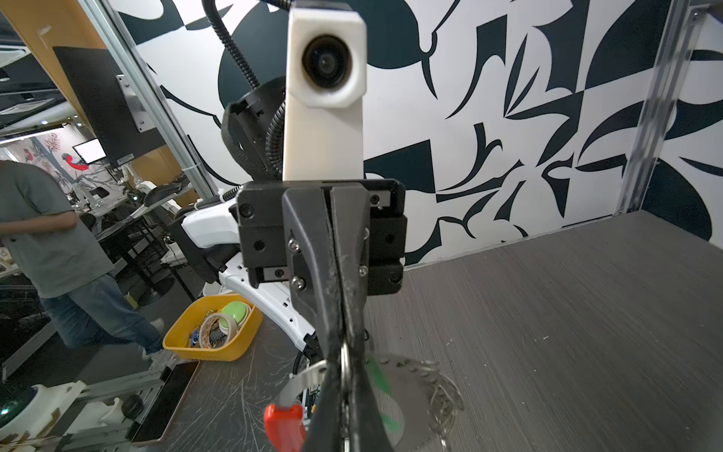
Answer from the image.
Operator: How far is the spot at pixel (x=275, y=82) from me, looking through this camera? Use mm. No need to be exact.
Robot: 191
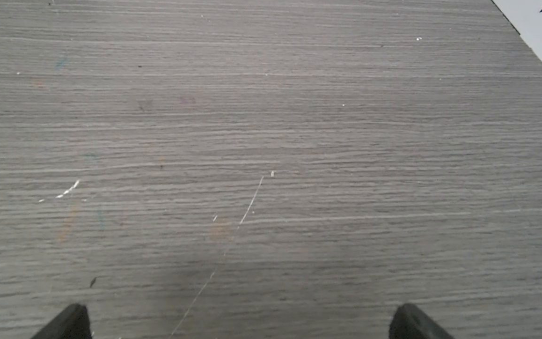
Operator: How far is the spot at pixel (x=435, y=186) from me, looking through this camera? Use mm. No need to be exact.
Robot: 192
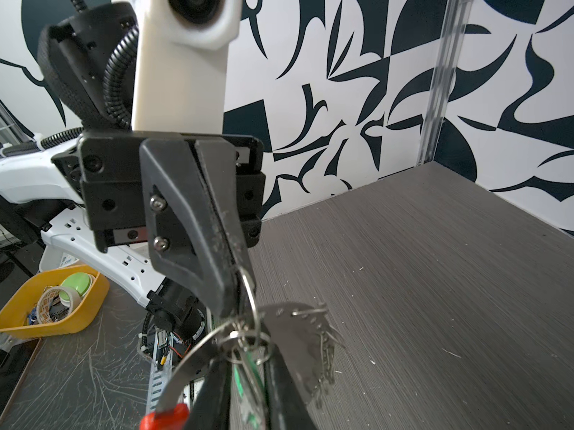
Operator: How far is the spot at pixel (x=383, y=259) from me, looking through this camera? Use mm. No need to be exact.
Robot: 559
